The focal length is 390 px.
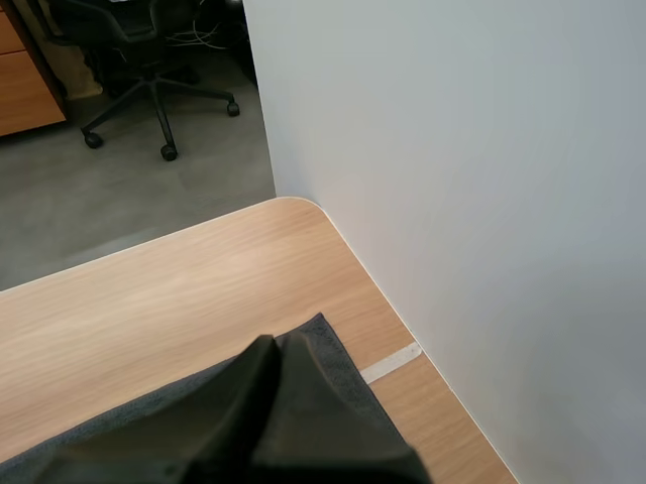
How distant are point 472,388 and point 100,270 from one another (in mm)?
338

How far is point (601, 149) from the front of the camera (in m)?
0.13

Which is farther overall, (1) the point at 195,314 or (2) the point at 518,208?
(1) the point at 195,314

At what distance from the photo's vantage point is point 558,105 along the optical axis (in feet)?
0.44

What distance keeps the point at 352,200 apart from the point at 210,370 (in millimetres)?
181

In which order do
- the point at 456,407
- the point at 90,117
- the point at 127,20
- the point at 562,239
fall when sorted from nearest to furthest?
the point at 562,239
the point at 456,407
the point at 127,20
the point at 90,117

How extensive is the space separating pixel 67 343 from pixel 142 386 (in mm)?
82

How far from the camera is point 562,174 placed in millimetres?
142

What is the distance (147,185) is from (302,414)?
5.173ft

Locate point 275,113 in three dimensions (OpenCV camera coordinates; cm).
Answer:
(-5.9, -15.0, 44.2)

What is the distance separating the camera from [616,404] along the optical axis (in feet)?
0.53

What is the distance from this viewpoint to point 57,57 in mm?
1733

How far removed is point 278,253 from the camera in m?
0.38

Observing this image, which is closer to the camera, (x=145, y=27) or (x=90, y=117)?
(x=145, y=27)

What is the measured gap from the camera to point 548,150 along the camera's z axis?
0.14 metres

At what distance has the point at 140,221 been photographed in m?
1.35

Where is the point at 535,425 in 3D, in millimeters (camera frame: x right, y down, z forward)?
(116, 101, 217)

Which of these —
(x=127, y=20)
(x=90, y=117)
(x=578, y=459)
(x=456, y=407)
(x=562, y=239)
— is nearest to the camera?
(x=562, y=239)

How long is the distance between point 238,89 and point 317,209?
1.70 m

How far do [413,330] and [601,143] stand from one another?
0.22m

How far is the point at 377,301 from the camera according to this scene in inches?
13.56

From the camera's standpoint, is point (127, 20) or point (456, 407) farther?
point (127, 20)

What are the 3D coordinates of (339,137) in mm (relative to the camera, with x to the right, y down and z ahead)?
(10, -86, 312)
